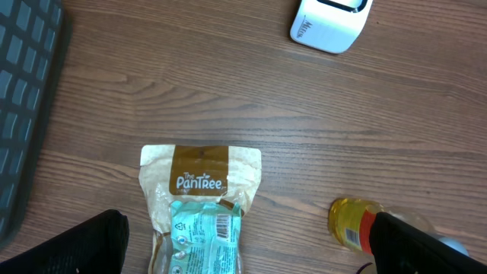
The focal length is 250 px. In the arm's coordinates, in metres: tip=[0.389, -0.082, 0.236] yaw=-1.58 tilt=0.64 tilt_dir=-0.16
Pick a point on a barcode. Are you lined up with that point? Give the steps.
Barcode: at (221, 225)
Spot straight below the gripper: (223, 195)
Error right in the picture ≈ -0.003 m
Error up in the picture ≈ -0.031 m
Picture right, in the arm's axes = (cos(yaw), sin(yaw)) = (cos(-1.58), sin(-1.58)) = (-0.009, -1.000)
Picture up, in the arm's axes = (-sin(yaw), cos(yaw)) = (1.000, -0.009)
Move = error right * picture right + error up * picture up = -0.003 * (-0.009, -1.000) + (-0.031) * (1.000, -0.009) = (-0.031, 0.003) m
Goal = tip + move = (0.389, -0.082) + (-0.031, 0.003) = (0.358, -0.079) m
Distance to move = sqrt((-0.031)^2 + 0.003^2) = 0.031 m
Lined up (within 0.02 m)? 0.031 >= 0.02, so no
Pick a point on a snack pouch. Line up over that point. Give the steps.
Snack pouch: at (199, 179)
Spot straight below the gripper: (223, 195)
Error right in the picture ≈ -0.029 m
Error up in the picture ≈ 0.019 m
Picture right, in the arm's axes = (cos(yaw), sin(yaw)) = (cos(-1.58), sin(-1.58)) = (-0.009, -1.000)
Picture up, in the arm's axes = (-sin(yaw), cos(yaw)) = (1.000, -0.009)
Move = error right * picture right + error up * picture up = -0.029 * (-0.009, -1.000) + 0.019 * (1.000, -0.009) = (0.019, 0.029) m
Goal = tip + move = (0.389, -0.082) + (0.019, 0.029) = (0.408, -0.053) m
Distance to move = sqrt(0.019^2 + 0.029^2) = 0.035 m
Lined up before the move (within 0.02 m)? 0.035 >= 0.02, so no
